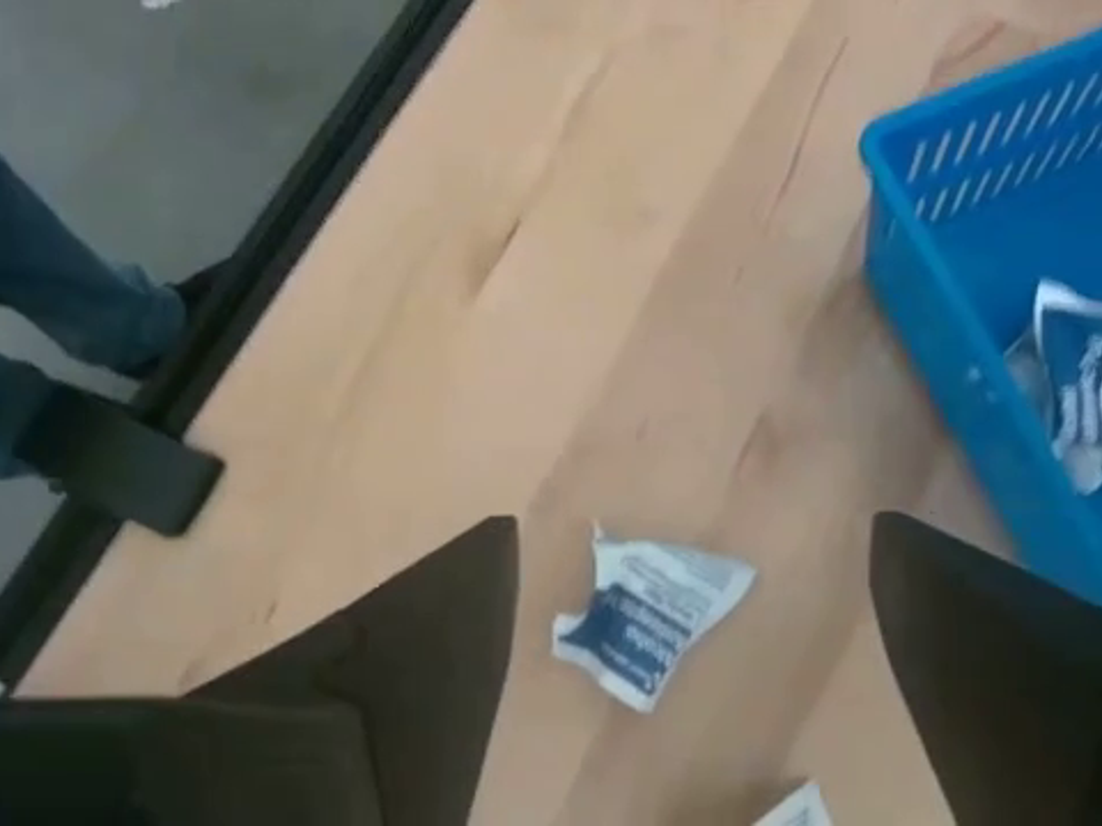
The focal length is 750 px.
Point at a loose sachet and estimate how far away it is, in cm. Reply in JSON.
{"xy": [641, 609], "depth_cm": 20.0}
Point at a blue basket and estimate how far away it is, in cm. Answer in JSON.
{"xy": [1100, 230], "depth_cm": 22.2}
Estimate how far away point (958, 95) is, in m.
0.18
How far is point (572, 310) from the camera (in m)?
0.23
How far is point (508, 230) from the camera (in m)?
0.24
